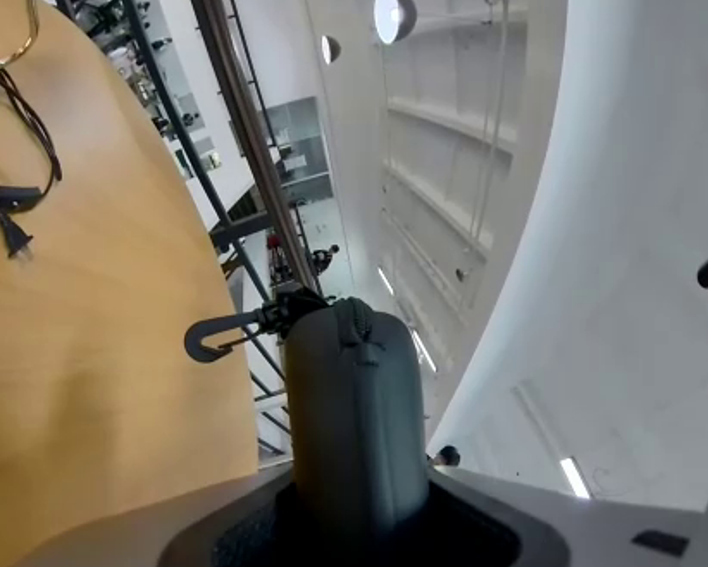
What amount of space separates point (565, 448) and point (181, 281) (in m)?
4.167

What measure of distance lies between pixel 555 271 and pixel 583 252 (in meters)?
0.288

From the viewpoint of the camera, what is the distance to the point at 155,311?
0.378 meters

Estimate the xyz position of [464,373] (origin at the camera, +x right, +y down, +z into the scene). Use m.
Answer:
(1.131, 0.877, 2.414)

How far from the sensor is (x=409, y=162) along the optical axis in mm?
4950

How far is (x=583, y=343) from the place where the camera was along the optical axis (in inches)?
87.51

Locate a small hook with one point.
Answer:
(212, 336)

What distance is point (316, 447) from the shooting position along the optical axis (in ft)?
0.211

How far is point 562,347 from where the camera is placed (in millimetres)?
2500

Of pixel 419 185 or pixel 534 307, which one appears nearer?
pixel 534 307

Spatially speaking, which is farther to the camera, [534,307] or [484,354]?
[484,354]

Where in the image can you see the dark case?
(352, 421)

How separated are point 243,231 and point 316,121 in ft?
16.991

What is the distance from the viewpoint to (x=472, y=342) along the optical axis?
2143 millimetres

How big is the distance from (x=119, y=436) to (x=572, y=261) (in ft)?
8.016

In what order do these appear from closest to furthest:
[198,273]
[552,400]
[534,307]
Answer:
[198,273] → [534,307] → [552,400]

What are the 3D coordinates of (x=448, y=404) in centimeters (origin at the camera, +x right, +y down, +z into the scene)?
(121.1, 148.0, 292.1)

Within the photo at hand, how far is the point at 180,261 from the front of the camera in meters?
0.520

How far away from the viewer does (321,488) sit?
2.36 inches
